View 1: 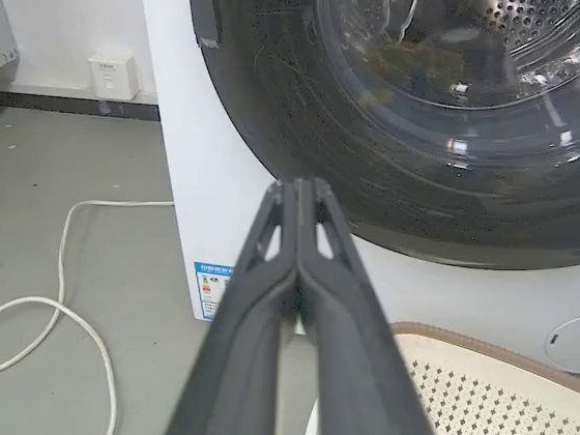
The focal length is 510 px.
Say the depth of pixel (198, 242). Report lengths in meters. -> 0.612
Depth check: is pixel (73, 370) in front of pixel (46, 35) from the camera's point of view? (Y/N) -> Y
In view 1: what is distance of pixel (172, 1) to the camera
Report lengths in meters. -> 0.420
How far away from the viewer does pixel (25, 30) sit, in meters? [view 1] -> 1.117
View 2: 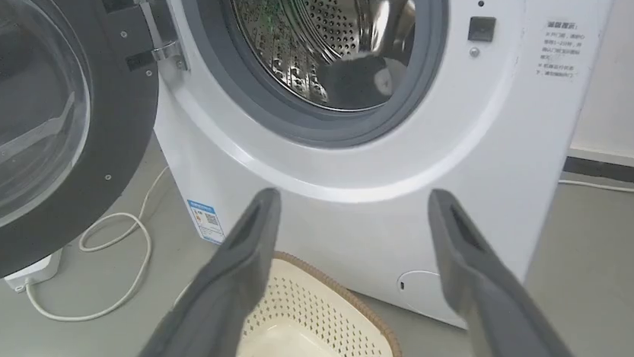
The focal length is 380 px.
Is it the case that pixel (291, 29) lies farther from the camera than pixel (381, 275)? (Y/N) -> Y
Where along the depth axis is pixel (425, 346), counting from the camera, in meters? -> 0.596
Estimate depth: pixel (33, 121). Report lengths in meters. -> 0.441
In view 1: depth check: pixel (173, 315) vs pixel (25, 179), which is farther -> pixel (25, 179)
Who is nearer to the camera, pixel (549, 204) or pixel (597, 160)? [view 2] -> pixel (549, 204)
